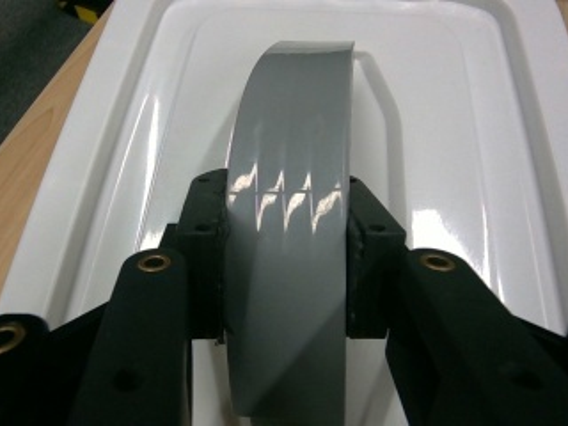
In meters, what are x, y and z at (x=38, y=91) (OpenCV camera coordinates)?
(-0.771, -0.383, 1.137)

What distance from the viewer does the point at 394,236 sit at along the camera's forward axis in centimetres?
8.4

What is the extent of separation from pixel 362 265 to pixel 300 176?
26mm

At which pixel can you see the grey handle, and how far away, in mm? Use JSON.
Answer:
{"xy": [290, 222], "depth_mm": 89}

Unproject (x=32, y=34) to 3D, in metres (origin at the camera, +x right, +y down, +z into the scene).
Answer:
(-0.858, -0.611, 1.234)

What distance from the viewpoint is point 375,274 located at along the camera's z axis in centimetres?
8.5

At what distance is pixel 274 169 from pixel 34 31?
155.6 centimetres

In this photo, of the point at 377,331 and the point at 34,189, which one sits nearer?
the point at 377,331

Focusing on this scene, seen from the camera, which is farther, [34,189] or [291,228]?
[34,189]

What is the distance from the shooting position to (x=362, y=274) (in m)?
0.085

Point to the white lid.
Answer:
[485,178]

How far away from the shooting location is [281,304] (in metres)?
0.085

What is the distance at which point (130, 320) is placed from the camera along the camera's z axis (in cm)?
5.9

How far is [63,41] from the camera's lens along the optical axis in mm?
1221

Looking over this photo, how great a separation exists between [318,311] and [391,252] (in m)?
0.020

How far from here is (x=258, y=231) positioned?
8.8 centimetres

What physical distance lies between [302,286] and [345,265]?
11 mm

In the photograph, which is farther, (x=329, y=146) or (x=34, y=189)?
(x=34, y=189)

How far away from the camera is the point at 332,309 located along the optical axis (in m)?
0.084
